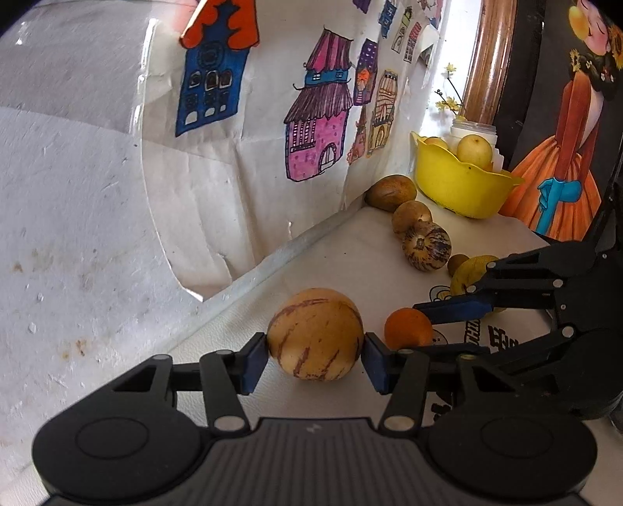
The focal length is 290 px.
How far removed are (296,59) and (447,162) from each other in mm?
325

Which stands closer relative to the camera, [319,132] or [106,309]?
[106,309]

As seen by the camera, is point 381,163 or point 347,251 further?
point 381,163

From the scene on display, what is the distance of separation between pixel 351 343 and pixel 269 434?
0.09 metres

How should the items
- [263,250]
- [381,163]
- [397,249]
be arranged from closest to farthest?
[263,250], [397,249], [381,163]

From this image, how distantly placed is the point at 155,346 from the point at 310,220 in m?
0.14

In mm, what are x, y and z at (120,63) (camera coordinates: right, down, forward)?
(-67, -71, 63)

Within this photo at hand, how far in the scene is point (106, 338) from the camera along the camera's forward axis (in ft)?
0.36

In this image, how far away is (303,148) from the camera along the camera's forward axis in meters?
0.18

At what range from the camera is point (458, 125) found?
0.38 meters

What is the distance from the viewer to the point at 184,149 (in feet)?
0.35

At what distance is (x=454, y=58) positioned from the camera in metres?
0.41

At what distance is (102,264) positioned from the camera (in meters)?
0.10

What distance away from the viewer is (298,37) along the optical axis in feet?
0.40

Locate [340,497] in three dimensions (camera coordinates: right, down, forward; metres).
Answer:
(0.005, 0.038, 0.037)

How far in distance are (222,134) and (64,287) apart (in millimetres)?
98

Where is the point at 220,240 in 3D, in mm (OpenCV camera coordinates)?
(-45, -14, 134)

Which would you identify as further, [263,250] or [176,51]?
[263,250]

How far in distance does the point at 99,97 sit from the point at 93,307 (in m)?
0.09

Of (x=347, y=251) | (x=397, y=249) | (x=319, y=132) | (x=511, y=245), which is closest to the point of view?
(x=319, y=132)

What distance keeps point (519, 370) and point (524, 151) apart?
84.5cm

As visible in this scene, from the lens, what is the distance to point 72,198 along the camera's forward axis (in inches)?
2.90

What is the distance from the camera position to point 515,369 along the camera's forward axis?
0.364ft
